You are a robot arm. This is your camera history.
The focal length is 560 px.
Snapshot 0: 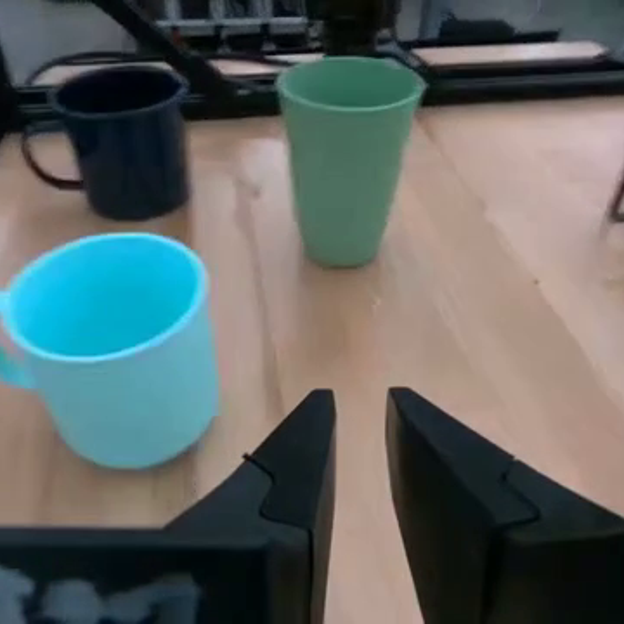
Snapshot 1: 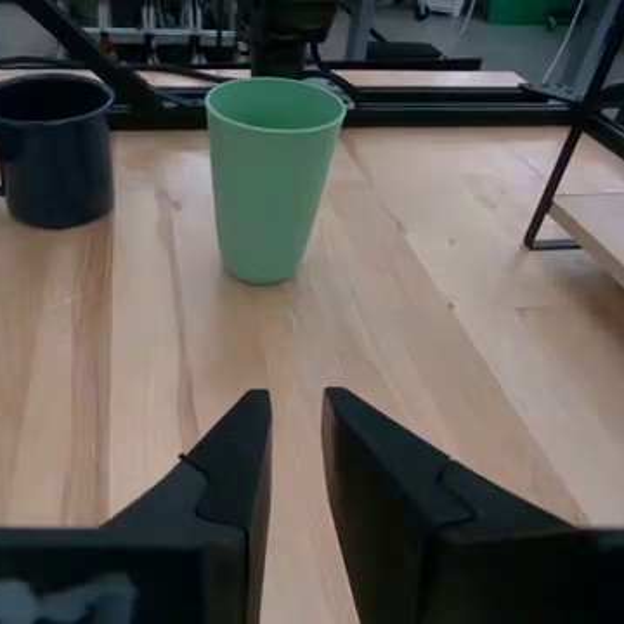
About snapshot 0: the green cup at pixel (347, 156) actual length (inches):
5.2
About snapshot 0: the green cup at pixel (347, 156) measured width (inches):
2.8
